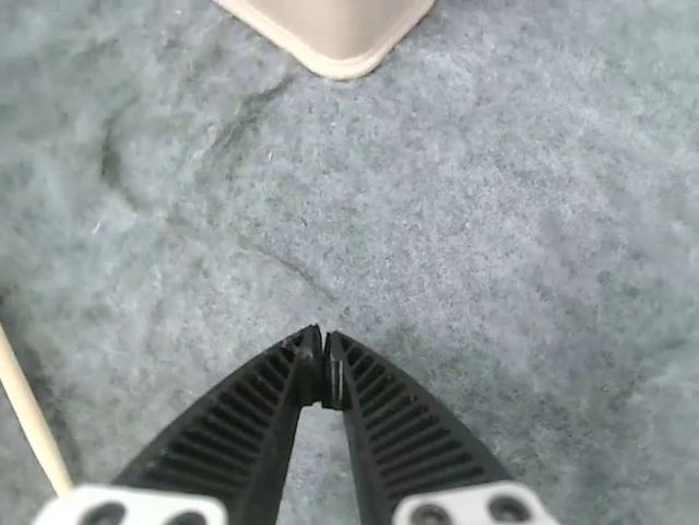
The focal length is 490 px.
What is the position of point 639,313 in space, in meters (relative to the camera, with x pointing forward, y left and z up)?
(0.174, -0.098, -0.018)

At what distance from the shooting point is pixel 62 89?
18.0 cm

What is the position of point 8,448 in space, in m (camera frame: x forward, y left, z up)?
(0.142, 0.102, -0.054)

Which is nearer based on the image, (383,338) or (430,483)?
(430,483)

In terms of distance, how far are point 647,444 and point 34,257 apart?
0.677 feet

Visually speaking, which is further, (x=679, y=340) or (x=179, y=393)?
(x=679, y=340)

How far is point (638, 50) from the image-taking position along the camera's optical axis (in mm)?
209

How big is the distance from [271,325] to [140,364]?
0.135ft

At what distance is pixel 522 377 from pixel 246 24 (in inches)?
6.62

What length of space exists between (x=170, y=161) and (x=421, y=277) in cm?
9.7

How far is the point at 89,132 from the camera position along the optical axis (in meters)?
0.175

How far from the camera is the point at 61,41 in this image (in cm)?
18.6

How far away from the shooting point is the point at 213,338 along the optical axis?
0.157 metres

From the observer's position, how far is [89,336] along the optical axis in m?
0.154

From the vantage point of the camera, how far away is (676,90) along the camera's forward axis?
20.4 cm

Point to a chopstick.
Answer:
(27,409)

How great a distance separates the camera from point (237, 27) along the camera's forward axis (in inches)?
7.68
